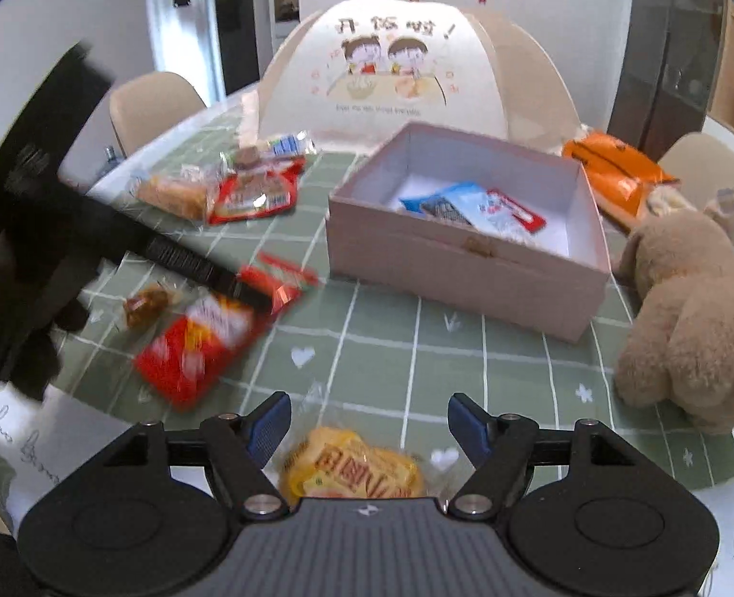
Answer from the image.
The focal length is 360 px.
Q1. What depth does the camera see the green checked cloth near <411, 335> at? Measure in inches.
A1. 9.3 in

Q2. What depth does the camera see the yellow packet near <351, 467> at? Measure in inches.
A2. 5.2 in

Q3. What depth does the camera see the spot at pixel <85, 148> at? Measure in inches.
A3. 56.8 in

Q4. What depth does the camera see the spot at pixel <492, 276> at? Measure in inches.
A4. 8.8 in

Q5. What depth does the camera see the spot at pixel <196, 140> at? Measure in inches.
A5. 20.9 in

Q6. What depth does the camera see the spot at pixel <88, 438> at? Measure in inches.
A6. 6.7 in

